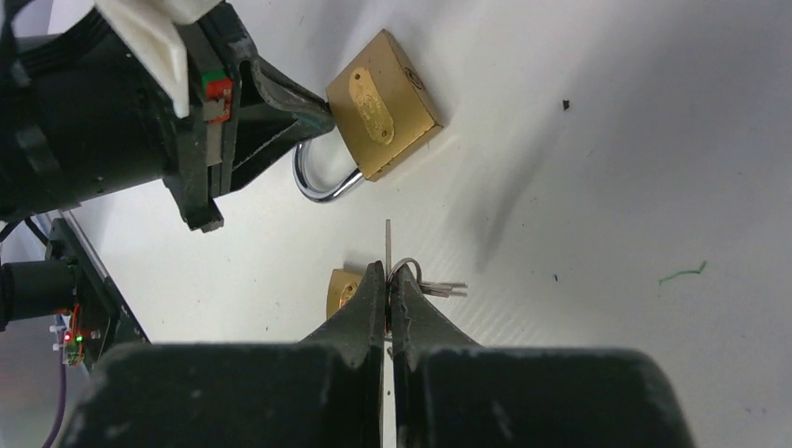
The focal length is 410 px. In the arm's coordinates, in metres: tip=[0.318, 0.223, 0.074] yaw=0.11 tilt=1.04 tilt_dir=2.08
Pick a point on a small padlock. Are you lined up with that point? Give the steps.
Small padlock: at (383, 109)
Spot straight below the gripper: (461, 262)
Gap right in the image ≈ -0.036 m
Gap up in the image ≈ 0.079 m
Image right, in the arm's axes = (cos(yaw), sin(yaw)) = (cos(0.11), sin(0.11)) = (0.994, 0.110)
Image up, in the arm's axes = (-sin(yaw), cos(yaw)) = (-0.110, 0.994)
Move = gap right × image right + gap up × image up = -0.036 × (0.994, 0.110) + 0.079 × (-0.110, 0.994) = (-0.044, 0.075) m
New position = tip + move = (0.318, 0.223) + (-0.044, 0.075) = (0.274, 0.298) m
Length of the move = √((-0.044)² + 0.075²) = 0.087 m
Lined up (within 0.02 m)? 0.087 ≥ 0.02, so no
